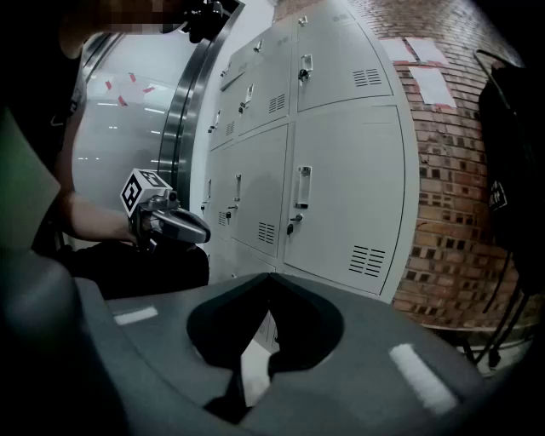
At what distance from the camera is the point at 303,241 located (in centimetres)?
34.6

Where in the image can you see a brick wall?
[450, 197]

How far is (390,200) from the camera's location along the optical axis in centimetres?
21.5

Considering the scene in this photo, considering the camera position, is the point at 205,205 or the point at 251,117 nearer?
the point at 251,117

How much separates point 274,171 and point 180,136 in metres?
0.89

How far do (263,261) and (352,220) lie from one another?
1.024 feet

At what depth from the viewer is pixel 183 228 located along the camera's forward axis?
18.7cm

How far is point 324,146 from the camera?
29.4cm

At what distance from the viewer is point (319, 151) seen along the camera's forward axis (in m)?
0.30

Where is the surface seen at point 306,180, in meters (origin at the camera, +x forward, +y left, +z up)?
(0.329, -0.092, 0.096)

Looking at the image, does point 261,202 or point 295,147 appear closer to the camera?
point 295,147

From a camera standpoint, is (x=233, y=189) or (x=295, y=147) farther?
(x=233, y=189)

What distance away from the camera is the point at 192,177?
71.5cm

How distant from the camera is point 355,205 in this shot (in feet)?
0.86

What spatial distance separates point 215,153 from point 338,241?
0.76 m

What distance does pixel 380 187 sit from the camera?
22.6 centimetres

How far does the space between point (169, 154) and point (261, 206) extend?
34.16 inches

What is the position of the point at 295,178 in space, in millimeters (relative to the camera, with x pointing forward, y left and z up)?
(349, -66, 106)

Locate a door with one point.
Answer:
(341, 197)
